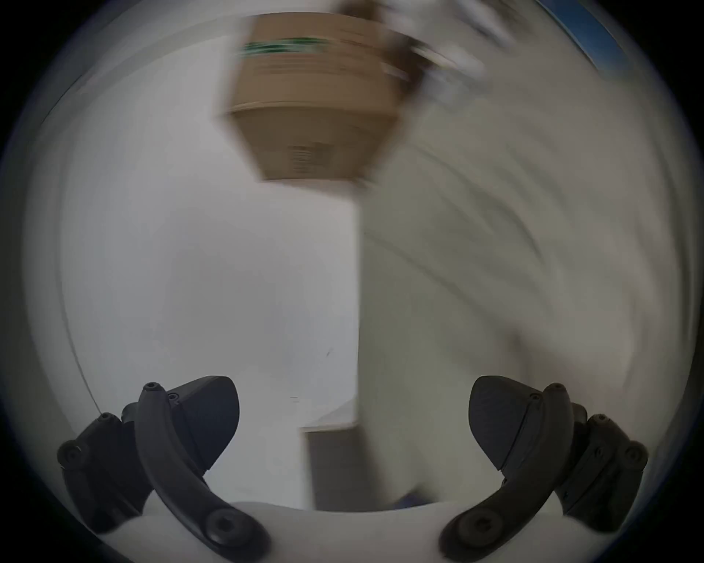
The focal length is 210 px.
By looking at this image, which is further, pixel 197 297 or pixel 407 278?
pixel 197 297

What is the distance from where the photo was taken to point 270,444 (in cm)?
108.1

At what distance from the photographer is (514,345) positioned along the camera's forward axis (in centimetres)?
24.4

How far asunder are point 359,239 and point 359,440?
1210mm

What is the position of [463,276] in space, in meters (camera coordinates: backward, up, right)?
(-0.366, 0.010, 0.217)

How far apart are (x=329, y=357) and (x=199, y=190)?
1.17m

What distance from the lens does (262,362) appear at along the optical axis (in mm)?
1030

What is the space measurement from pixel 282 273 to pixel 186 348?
74.5 centimetres

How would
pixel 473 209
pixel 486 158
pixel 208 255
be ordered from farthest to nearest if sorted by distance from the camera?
pixel 208 255 → pixel 473 209 → pixel 486 158

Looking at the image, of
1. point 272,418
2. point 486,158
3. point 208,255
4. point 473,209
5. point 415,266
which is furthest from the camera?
point 272,418

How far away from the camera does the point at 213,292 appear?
931mm

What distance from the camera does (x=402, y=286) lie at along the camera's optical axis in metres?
0.63

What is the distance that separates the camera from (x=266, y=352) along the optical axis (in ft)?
3.38

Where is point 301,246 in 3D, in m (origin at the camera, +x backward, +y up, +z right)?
(-1.022, 0.181, -0.252)

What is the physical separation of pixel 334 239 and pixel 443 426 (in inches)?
36.53

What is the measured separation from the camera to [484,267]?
312 mm

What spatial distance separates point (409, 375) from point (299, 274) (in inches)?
28.21

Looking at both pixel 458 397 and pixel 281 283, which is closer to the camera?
pixel 458 397

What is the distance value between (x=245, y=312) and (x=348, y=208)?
0.76 meters

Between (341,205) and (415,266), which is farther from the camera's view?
(341,205)

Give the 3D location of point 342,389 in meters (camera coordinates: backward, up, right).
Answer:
(-1.156, -0.656, -0.058)

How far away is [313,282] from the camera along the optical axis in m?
1.06

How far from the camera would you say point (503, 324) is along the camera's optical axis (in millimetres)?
269
